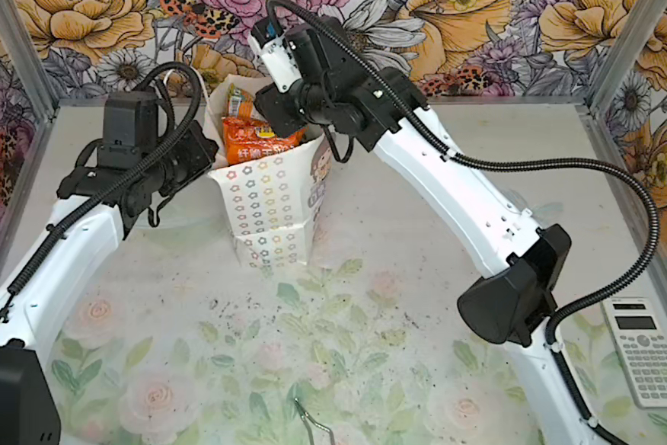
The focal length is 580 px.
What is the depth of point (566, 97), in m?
1.286
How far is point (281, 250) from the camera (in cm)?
93.6
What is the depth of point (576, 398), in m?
0.627
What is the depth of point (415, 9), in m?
1.102
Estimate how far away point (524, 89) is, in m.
1.269
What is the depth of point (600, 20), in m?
1.128
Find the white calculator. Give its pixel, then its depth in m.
(659, 382), 0.850 m
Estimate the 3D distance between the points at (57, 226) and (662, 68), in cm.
106.3
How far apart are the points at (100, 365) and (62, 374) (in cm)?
5.6
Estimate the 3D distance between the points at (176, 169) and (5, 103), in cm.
58.3
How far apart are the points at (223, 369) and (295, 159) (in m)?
0.343
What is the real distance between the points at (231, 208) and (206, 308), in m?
0.201
